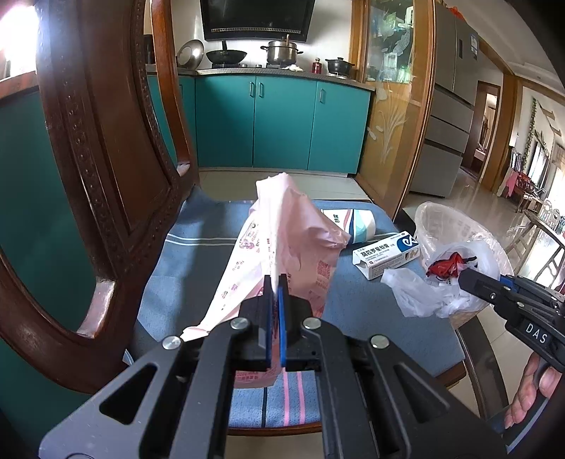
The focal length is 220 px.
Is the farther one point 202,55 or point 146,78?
point 202,55

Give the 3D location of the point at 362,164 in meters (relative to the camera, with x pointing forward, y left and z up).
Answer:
(1.574, -0.711, 0.501)

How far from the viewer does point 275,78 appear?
1.207 metres

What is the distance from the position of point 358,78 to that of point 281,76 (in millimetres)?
780

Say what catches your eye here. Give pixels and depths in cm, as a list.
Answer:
- pink plastic bag (282, 226): 12.3 cm
- blue chair cushion (197, 268): 29.7 cm

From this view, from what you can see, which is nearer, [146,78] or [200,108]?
[146,78]

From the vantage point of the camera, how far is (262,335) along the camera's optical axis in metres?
0.074

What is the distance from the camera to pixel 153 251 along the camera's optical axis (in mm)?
221

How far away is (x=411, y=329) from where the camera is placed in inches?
8.46

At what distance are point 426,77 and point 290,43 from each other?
104.9 cm

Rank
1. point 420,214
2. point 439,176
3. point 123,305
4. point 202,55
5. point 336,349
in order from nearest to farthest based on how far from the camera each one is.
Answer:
point 336,349
point 123,305
point 420,214
point 202,55
point 439,176

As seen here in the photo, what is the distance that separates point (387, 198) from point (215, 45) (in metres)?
1.806

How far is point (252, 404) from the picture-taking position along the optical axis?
5.96 inches

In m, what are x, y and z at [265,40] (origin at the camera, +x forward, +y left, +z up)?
(1.299, 0.070, 1.541)

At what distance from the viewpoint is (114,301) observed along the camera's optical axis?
14.1cm

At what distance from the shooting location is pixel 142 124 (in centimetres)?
21.3

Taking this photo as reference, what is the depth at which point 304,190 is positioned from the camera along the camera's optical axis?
1454 mm

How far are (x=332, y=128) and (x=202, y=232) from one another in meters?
1.417
